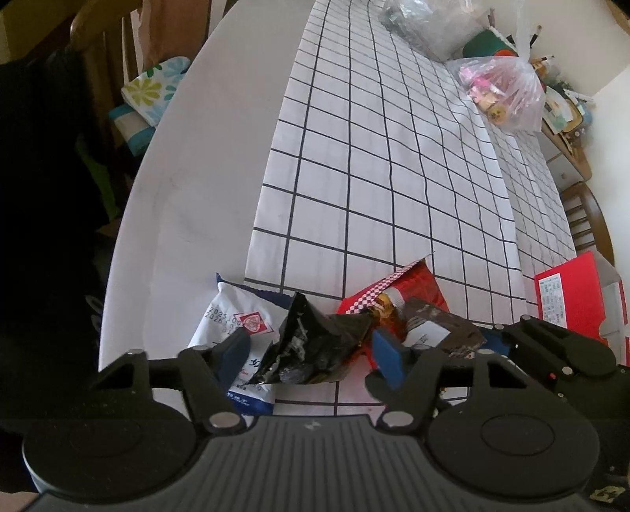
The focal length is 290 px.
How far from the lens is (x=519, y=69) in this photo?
0.366 m

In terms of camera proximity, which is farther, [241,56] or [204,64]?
[241,56]

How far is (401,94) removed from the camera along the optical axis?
1.133 ft

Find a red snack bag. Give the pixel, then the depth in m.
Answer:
(417, 284), 0.200 m

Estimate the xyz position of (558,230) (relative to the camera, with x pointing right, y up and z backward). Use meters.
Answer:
(0.502, 0.065, -0.442)

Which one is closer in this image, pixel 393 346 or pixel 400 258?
pixel 393 346

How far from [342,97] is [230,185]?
178mm

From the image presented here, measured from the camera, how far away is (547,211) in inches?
17.32

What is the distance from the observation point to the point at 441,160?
1.057 ft

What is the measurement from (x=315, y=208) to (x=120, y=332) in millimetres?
165

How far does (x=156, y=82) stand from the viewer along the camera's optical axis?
0.431 m

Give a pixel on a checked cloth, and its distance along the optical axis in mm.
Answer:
[374,157], 273 mm

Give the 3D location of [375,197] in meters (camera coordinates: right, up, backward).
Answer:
(0.057, 0.059, -0.255)

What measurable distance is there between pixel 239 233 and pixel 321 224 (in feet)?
0.209

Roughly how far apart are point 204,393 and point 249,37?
0.381 meters

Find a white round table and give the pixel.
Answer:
(189, 196)

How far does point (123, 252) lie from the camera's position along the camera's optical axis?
0.163m

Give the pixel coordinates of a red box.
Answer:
(570, 291)

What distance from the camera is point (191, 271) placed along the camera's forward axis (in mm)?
177

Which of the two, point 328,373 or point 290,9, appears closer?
point 328,373

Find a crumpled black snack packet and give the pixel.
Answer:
(315, 347)

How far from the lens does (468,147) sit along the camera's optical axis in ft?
1.204
